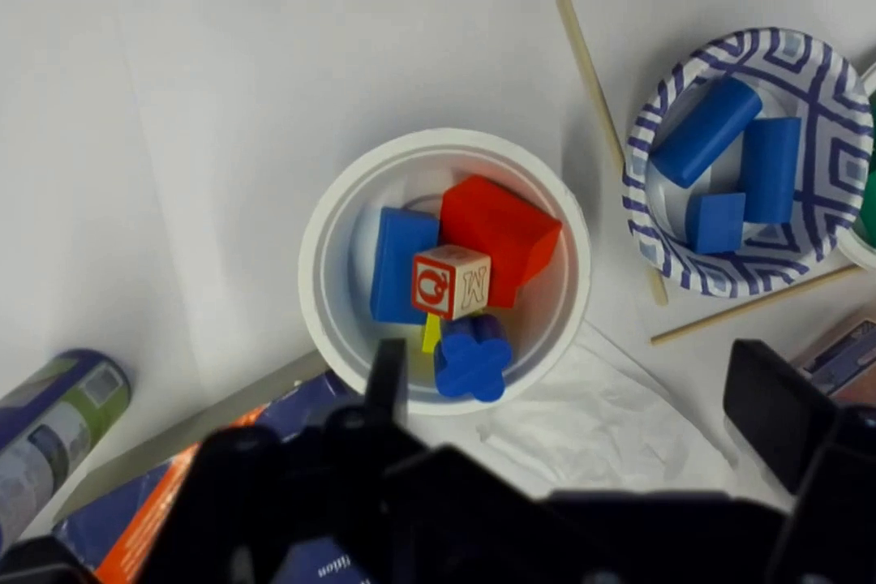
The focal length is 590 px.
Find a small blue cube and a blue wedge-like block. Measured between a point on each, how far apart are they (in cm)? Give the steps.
Small blue cube: at (717, 222), depth ≈ 37.4 cm
Blue wedge-like block: at (402, 266), depth ≈ 34.1 cm
Offset in the image plane ≈ 19.7 cm
Depth offset = 37.4 - 34.1 = 3.3 cm
Distance = sqrt(offset in the image plane^2 + depth offset^2) = sqrt(19.7^2 + 3.3^2) = 20.0 cm
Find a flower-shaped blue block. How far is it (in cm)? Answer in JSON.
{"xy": [473, 357], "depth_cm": 30.9}
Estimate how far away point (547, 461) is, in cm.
39.9
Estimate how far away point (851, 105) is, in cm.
34.5
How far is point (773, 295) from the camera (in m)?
0.410
